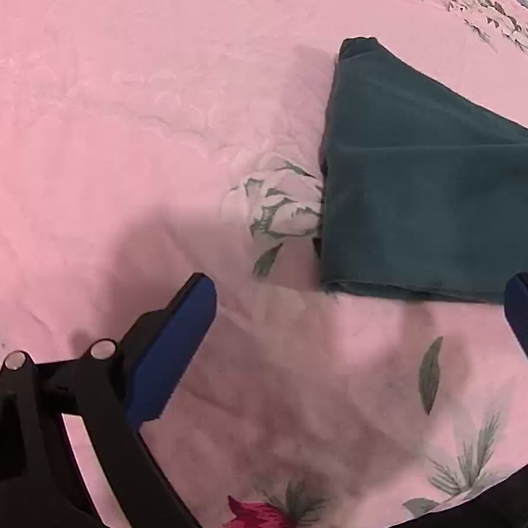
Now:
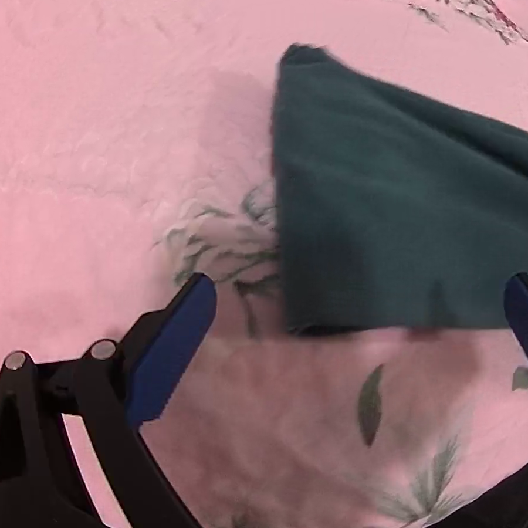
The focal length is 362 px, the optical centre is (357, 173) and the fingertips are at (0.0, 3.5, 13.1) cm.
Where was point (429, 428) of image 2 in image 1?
[478, 403]
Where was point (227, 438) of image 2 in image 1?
[296, 395]
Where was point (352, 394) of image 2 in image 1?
[415, 362]
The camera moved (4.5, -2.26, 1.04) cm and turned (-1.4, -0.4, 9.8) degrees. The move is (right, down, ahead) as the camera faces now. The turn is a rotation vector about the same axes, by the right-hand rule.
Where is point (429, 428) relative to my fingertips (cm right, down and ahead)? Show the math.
In image 1: (478, 403)
Lens distortion: too large to triangulate
Depth ≈ 13.8 cm
Right of the camera ≈ 3.4 cm
Down from the camera ≈ 12.1 cm
From the fingertips = (right, down, depth) - fingertips = (3.4, 12.1, 13.8) - (0.0, 3.5, 13.1) = (3.4, 8.6, 0.7) cm
Between the fingers? no
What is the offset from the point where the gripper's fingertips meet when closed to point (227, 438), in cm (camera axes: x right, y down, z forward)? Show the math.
In image 1: (296, 395)
Lens distortion: too large to triangulate
Depth ≈ 11.3 cm
Right of the camera ≈ -5.4 cm
Down from the camera ≈ 11.0 cm
From the fingertips = (right, down, depth) - fingertips = (-5.4, 11.0, 11.3) - (0.0, 3.5, 13.1) = (-5.4, 7.5, -1.8) cm
Between the fingers? no
